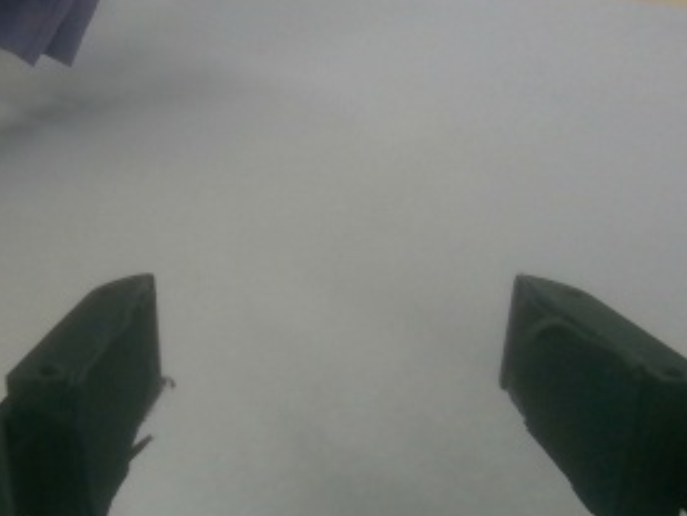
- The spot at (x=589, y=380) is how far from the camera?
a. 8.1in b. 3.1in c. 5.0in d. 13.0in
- b
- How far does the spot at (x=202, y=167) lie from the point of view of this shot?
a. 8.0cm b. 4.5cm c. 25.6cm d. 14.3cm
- c
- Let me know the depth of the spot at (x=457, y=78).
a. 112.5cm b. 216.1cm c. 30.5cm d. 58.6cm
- c
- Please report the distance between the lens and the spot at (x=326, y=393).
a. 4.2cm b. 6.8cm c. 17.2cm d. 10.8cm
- c
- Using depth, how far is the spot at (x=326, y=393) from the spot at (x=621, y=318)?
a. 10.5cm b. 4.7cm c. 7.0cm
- a
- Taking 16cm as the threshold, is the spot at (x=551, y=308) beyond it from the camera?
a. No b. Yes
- a
